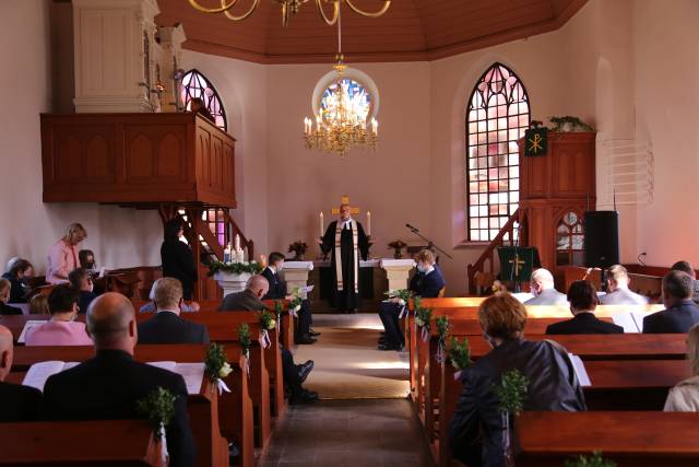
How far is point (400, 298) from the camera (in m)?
8.17
